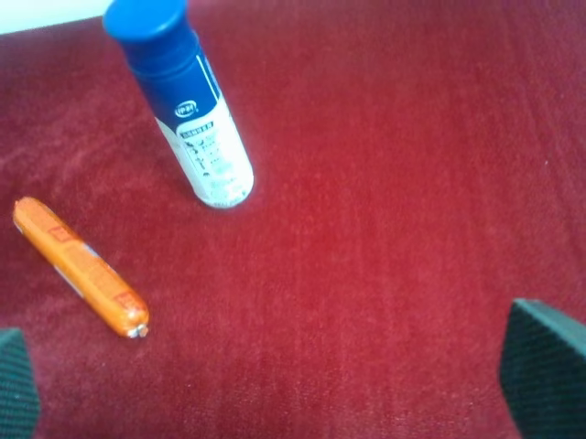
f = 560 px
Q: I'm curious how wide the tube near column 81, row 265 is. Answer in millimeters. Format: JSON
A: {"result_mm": 29}
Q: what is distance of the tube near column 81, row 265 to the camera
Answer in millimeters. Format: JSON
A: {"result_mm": 425}
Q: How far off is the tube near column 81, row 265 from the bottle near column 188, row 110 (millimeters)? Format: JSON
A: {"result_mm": 150}
